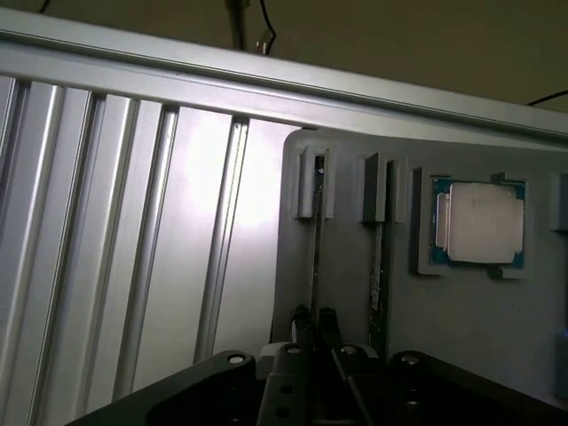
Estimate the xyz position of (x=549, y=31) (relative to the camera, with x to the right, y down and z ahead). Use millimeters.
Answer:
(883, -615, 1147)

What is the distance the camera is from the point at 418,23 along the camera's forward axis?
1.11 m

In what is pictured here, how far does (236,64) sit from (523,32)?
1.35 metres

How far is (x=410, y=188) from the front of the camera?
19.1cm

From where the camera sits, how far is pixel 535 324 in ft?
0.64

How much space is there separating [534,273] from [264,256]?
0.15m

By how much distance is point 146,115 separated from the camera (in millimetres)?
191

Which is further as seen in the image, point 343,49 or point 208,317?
point 343,49

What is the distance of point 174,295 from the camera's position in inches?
7.40

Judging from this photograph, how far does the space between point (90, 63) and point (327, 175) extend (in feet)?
0.48

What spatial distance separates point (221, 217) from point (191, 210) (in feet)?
0.06

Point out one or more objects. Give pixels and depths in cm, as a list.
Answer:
- square silver processor chip [477, 221]: 18.3 cm
- ram [318, 257]: 18.6 cm
- grey holder [346, 177]: 19.0 cm

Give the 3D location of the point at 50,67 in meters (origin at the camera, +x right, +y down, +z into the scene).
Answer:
(-0.126, -0.081, 0.186)

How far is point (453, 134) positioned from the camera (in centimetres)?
20.6

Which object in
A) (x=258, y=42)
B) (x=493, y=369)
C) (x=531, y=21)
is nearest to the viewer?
(x=493, y=369)

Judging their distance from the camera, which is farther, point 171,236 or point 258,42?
point 258,42

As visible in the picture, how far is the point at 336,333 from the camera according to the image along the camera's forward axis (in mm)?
127

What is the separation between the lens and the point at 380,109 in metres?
0.20
